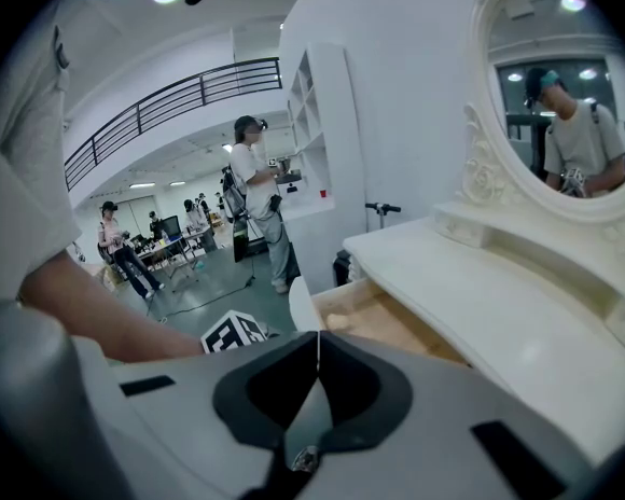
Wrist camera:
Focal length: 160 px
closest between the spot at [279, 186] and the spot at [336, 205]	the spot at [336, 205]
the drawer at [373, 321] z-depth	40 cm
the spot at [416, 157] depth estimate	58 cm
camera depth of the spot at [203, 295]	189 cm
